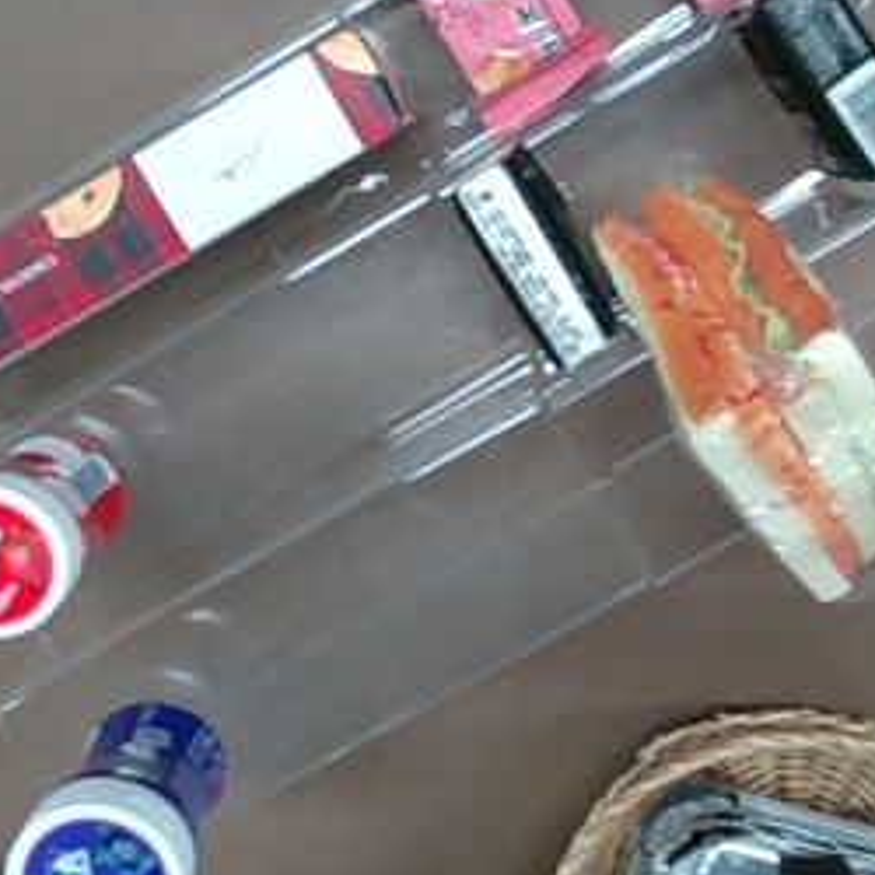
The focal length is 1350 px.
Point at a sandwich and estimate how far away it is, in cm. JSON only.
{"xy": [778, 407], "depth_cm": 35.8}
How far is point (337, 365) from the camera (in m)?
0.609
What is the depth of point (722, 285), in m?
0.386
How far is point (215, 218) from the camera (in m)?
0.489
